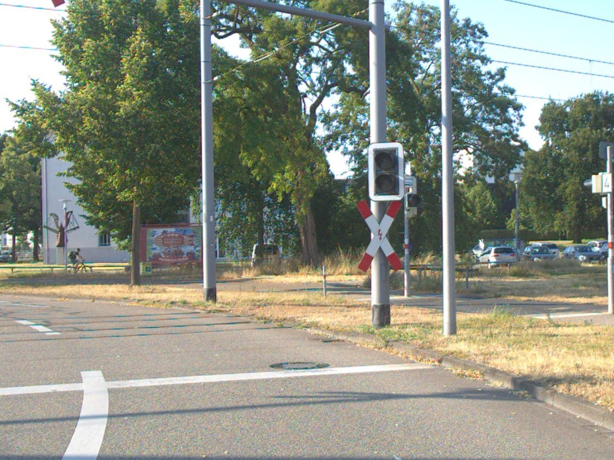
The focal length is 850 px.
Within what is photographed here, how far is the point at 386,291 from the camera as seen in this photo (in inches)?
1107

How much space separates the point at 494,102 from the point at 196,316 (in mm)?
26221

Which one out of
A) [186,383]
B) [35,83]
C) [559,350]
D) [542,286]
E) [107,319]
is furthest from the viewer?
[35,83]

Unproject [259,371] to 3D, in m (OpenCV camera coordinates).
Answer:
(-0.60, 1.69, 10.74)

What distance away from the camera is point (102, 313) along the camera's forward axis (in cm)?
2132

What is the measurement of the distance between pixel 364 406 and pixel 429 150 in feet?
110

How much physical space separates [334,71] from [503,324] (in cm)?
1801

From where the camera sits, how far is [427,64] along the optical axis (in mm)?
43267

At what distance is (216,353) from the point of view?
12706 millimetres

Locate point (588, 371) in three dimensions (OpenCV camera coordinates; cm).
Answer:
(309, 149, 923)

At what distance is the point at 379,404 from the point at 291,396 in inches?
41.4

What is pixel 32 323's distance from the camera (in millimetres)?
18364

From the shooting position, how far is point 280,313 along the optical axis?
1928 cm

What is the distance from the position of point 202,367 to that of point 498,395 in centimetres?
417

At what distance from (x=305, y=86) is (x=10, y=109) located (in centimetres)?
1130

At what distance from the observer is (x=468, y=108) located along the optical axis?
43010 mm

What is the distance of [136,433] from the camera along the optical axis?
7.17m

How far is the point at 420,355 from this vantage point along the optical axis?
11.6m

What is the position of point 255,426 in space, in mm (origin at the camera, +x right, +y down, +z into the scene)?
(-442, 1614, 7361)

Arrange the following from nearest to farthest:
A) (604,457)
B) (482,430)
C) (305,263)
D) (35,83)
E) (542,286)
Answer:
(604,457)
(482,430)
(542,286)
(35,83)
(305,263)

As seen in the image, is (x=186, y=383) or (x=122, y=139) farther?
(x=122, y=139)

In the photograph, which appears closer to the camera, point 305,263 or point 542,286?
point 542,286

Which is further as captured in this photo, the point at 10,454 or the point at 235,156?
the point at 235,156
